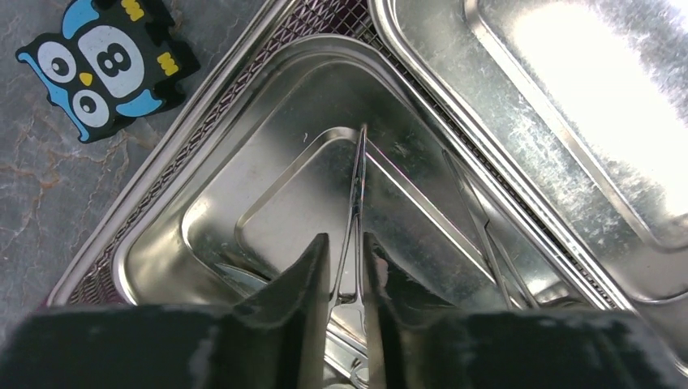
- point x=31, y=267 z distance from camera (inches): 9.0
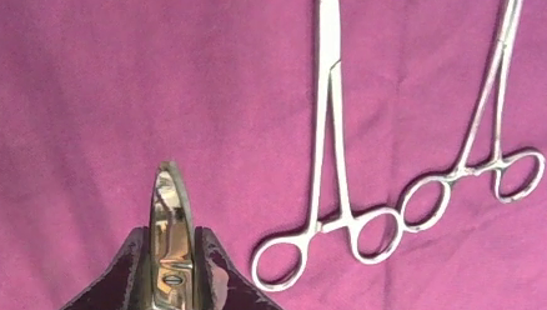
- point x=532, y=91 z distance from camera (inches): 9.3
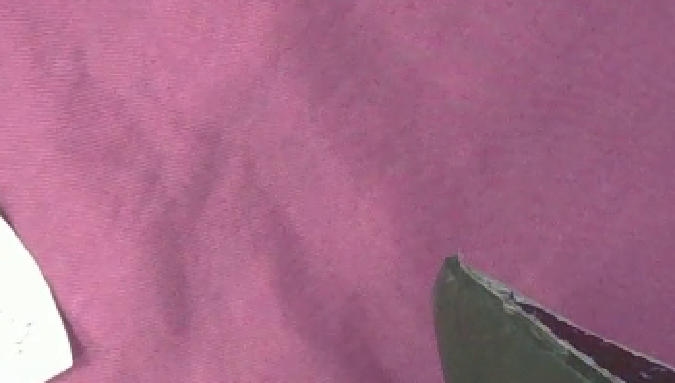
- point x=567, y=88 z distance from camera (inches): 8.2
